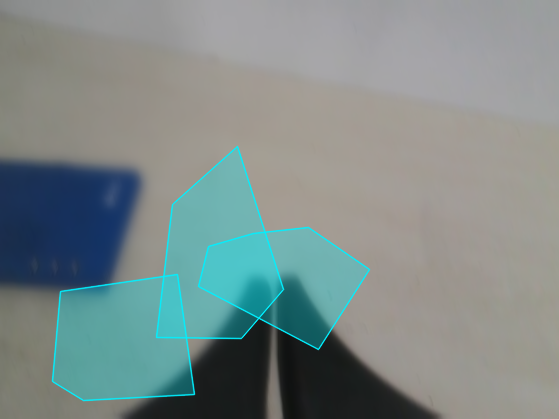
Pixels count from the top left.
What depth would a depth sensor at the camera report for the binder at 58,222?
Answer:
~46 cm
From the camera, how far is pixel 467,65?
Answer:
~60 cm
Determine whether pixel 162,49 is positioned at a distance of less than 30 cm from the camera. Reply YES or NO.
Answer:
NO
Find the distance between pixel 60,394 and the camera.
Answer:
~38 cm
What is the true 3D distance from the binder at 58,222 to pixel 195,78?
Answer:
~31 cm
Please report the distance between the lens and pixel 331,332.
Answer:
~9 cm
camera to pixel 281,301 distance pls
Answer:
~10 cm
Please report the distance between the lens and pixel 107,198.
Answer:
~49 cm
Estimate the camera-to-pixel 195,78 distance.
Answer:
~66 cm
